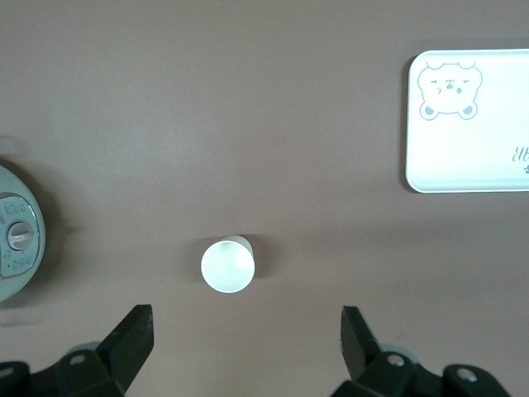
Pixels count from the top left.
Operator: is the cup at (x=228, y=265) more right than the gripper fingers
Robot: No.
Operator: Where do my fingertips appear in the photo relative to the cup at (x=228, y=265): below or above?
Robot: Below.
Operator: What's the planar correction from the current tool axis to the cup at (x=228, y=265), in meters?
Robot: Left 0.046 meters and down 0.055 meters.
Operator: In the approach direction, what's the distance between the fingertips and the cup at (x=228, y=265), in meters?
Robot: 0.295 meters.
